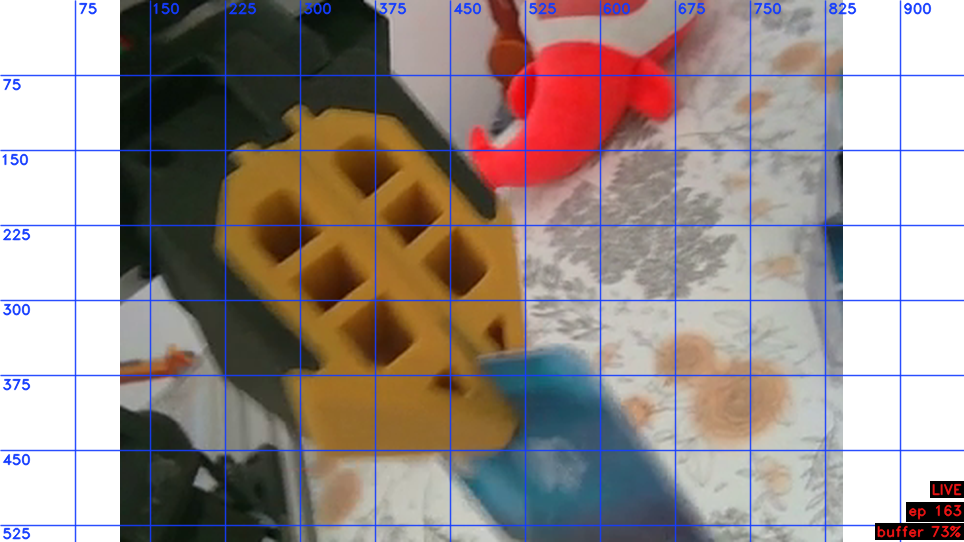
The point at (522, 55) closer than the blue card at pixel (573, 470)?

no

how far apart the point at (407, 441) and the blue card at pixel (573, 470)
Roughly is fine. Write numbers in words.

three centimetres

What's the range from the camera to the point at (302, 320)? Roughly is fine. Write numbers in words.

twelve centimetres

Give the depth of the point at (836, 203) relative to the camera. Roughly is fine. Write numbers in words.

thirty-three centimetres

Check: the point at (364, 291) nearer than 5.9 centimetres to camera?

no

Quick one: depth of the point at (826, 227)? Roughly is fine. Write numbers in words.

thirty-two centimetres

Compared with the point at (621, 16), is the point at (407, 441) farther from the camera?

no

